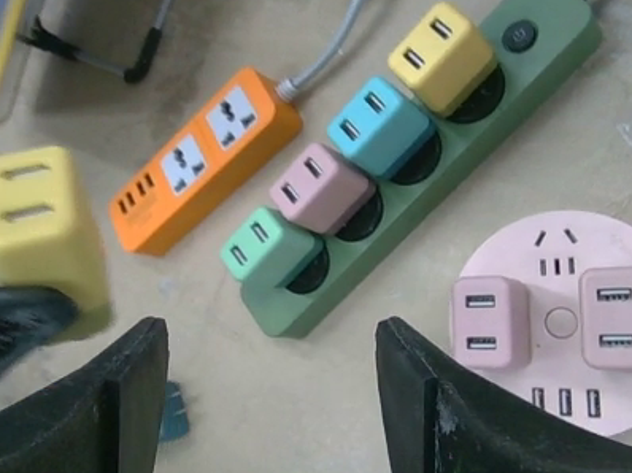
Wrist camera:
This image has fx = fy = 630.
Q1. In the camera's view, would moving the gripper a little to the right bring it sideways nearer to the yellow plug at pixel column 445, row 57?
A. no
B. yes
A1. B

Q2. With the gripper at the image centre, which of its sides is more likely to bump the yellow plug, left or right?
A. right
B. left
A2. A

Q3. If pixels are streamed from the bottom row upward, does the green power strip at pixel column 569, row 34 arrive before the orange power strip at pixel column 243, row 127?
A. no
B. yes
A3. A

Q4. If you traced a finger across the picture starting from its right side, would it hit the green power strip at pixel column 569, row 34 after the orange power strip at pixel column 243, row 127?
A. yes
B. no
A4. B

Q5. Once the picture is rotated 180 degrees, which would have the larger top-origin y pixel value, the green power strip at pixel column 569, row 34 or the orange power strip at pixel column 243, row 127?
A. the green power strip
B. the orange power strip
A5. A

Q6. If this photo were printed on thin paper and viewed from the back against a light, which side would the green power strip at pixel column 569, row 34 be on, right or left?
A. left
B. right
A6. A

